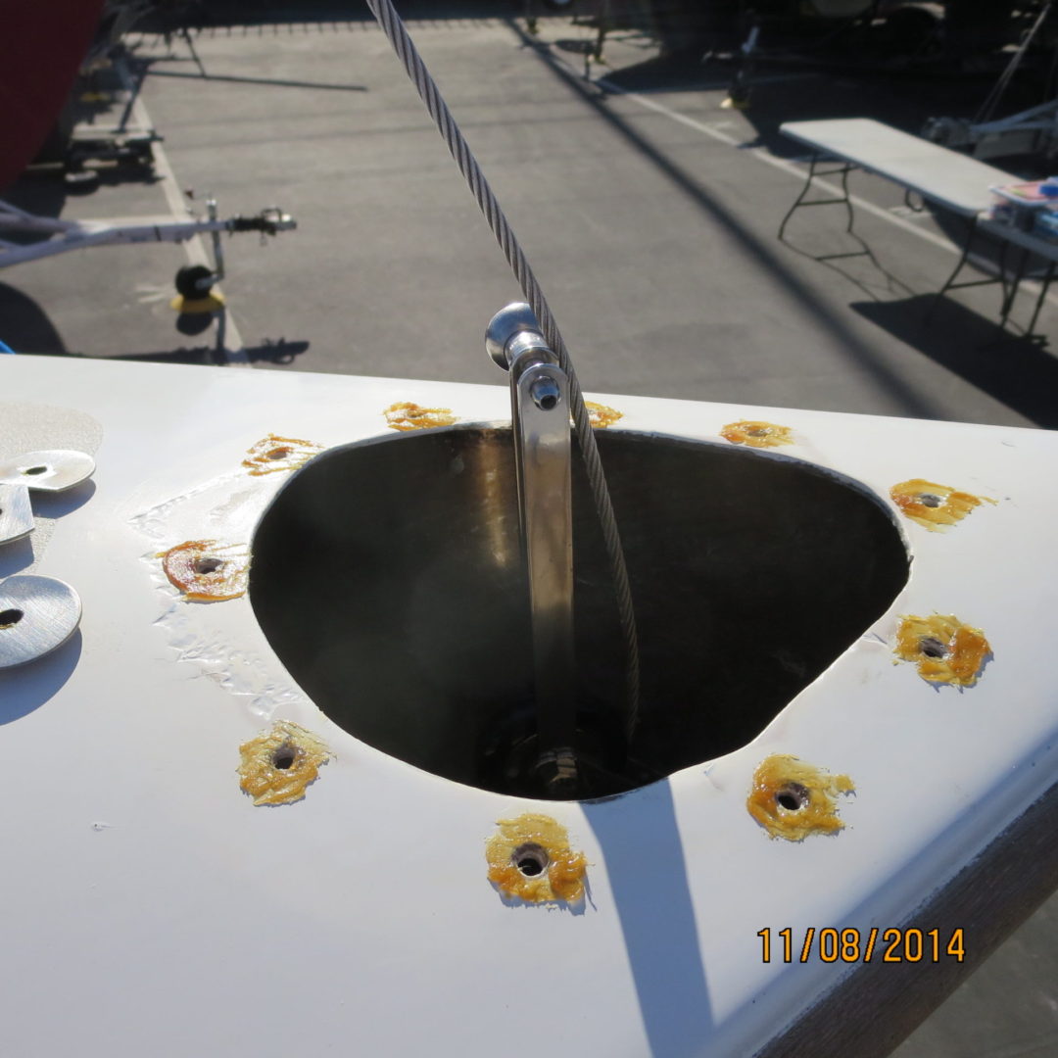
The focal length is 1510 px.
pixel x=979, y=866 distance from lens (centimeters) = 40.0
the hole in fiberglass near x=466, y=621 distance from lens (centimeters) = 57.8
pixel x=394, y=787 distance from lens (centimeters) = 40.2
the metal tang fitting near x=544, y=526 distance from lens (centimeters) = 45.0
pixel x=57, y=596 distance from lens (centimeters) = 44.5
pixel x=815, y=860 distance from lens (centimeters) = 38.9
